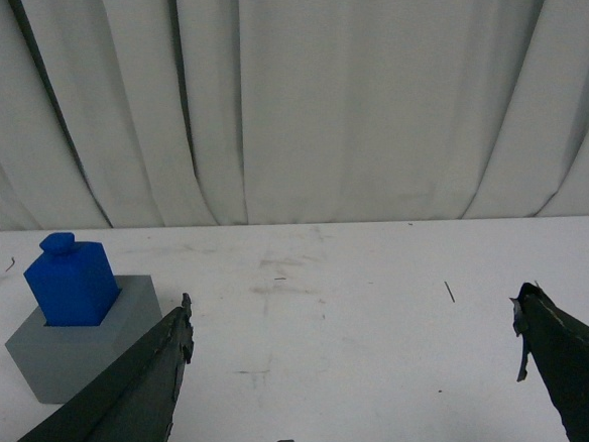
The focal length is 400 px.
From where the camera is, is point <262, 241> the more distant one compared to point <375, 8>? Reply YES or NO.
YES

Which sits further from the lens, point <386, 255> or point <62, 343>?
point <386, 255>

Tell me the distance between point <223, 432> and point <262, 241>. Report lengths in mm.
289

camera to point <223, 432> distance pls
Report lengths in mm.
342

